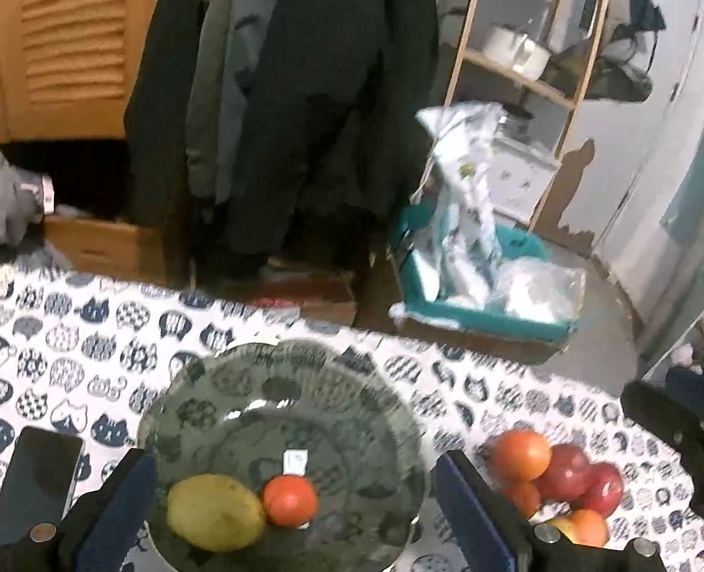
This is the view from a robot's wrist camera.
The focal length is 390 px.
Is the white sticker @ (x=295, y=461) in excess of 19 cm from the lens? Write 1 for yes and 0 for no. Answer: 1
Compared with the small orange fruit @ (x=291, y=501), is the point at (x=415, y=76) closer to the camera? Write 1 for yes and 0 for no. Answer: 0
what's the real distance the small orange fruit @ (x=291, y=501) to the dark phone @ (x=33, y=491)
(Unit: cm) Reply in plain English. Answer: 23.7 cm or so.
Camera distance of the point at (x=449, y=399)? (Unit: cm) Reply in plain English. Answer: Depth: 39.2 cm.
Give me the depth of the point at (x=274, y=218). (Unit: cm) Reply in plain English. Answer: About 57.5 cm from the camera.
farther from camera: the point at (x=460, y=567) or the yellow mango @ (x=215, y=512)? Reply in plain English. Answer: I'd go with the point at (x=460, y=567).
